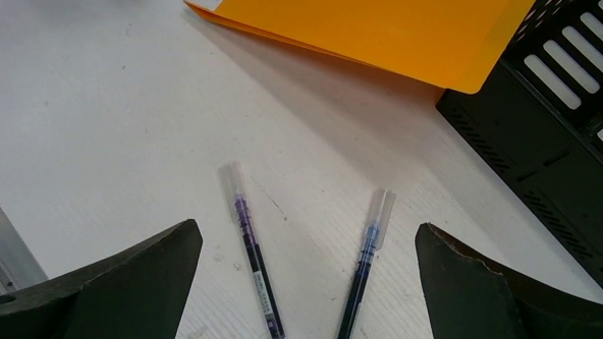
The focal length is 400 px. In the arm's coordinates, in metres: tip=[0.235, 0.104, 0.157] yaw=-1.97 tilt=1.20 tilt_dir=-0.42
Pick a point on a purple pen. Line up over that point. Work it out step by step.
Purple pen: at (232, 172)
Where the gripper would land: (307, 272)
Gap right in the image ≈ -0.057 m
Gap up in the image ≈ 0.074 m
Image right, in the arm's axes = (cos(yaw), sin(yaw)) = (cos(-1.97), sin(-1.97)) = (-0.389, -0.921)
Image up, in the arm's axes = (-sin(yaw), cos(yaw)) = (0.921, -0.389)
Move = gap right × image right + gap up × image up = -0.057 × (-0.389, -0.921) + 0.074 × (0.921, -0.389) = (0.090, 0.024) m
Target = tip + move = (0.235, 0.104) + (0.090, 0.024) = (0.325, 0.128) m
Length of the move = √(0.090² + 0.024²) = 0.093 m
Lined up before the move (within 0.02 m)? 0.093 ≥ 0.02, so no
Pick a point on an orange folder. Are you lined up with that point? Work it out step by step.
Orange folder: at (429, 9)
Where the gripper would land: (307, 272)
Gap right in the image ≈ 0.076 m
Gap up in the image ≈ 0.158 m
Image right, in the arm's axes = (cos(yaw), sin(yaw)) = (cos(-1.97), sin(-1.97)) = (-0.389, -0.921)
Image up, in the arm's axes = (-sin(yaw), cos(yaw)) = (0.921, -0.389)
Move = gap right × image right + gap up × image up = 0.076 × (-0.389, -0.921) + 0.158 × (0.921, -0.389) = (0.116, -0.131) m
Target = tip + move = (0.235, 0.104) + (0.116, -0.131) = (0.351, -0.027) m
Length of the move = √(0.116² + (-0.131)²) = 0.175 m
Lined up (within 0.02 m)? 0.175 ≥ 0.02, so no
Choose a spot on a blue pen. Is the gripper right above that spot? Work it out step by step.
Blue pen: at (383, 198)
Where the gripper would land: (307, 272)
Gap right in the image ≈ 0.057 m
Gap up in the image ≈ 0.055 m
Image right, in the arm's axes = (cos(yaw), sin(yaw)) = (cos(-1.97), sin(-1.97)) = (-0.389, -0.921)
Image up, in the arm's axes = (-sin(yaw), cos(yaw)) = (0.921, -0.389)
Move = gap right × image right + gap up × image up = 0.057 × (-0.389, -0.921) + 0.055 × (0.921, -0.389) = (0.028, -0.074) m
Target = tip + move = (0.235, 0.104) + (0.028, -0.074) = (0.263, 0.030) m
Length of the move = √(0.028² + (-0.074)²) = 0.079 m
Lined up (within 0.02 m)? 0.079 ≥ 0.02, so no
